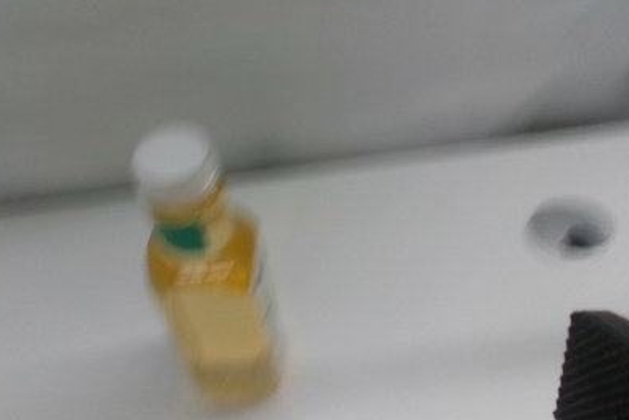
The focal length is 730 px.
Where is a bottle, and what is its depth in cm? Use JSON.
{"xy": [206, 277], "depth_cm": 35.5}
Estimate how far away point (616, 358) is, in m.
0.102
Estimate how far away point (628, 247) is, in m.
0.493
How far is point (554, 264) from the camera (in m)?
0.493
